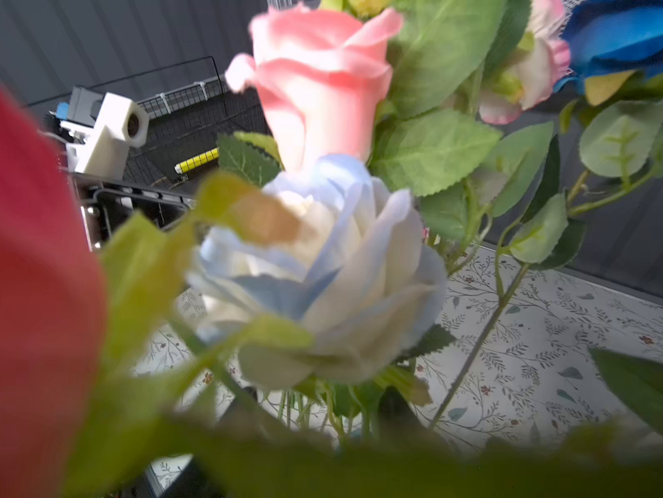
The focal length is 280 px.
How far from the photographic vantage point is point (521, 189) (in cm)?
16.0

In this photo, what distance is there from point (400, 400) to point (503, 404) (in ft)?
1.48

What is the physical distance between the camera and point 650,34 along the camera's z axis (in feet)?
0.38

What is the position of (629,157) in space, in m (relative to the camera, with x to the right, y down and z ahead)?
(0.141, -0.040, 0.138)

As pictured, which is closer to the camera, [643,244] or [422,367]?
[422,367]

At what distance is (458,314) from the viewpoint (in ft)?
1.79

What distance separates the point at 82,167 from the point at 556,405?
2.040ft

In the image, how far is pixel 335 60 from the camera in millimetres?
84

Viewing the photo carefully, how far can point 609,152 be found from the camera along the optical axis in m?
0.14

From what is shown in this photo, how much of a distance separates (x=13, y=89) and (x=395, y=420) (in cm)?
67.7

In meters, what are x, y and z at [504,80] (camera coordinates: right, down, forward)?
(0.092, -0.084, 0.151)

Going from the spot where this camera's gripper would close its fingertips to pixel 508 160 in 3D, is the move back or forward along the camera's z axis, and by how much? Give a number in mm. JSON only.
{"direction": "forward", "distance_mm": 59}

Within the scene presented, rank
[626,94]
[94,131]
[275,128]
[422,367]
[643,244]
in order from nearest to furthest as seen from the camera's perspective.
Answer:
[275,128], [626,94], [94,131], [422,367], [643,244]

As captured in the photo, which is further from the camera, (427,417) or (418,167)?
(427,417)

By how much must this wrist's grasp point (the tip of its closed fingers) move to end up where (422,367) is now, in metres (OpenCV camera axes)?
(0.157, 0.138, 0.389)

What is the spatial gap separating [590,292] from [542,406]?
257mm

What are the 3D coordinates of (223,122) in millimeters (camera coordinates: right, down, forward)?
(-264, -290, 662)

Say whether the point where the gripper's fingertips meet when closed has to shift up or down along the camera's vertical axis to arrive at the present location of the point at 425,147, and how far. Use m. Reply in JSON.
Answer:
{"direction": "up", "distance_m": 0.085}

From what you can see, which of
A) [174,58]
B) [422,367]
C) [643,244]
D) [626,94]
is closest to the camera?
[626,94]

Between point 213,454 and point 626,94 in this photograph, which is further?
point 626,94

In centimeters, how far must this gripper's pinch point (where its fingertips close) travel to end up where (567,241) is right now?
16.3

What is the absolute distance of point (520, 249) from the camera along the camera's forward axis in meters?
0.16

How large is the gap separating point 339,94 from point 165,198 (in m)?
0.15

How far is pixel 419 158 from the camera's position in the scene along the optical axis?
0.11m

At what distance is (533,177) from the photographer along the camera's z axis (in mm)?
158

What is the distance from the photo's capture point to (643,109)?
12.7 cm

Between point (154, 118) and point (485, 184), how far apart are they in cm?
64.5
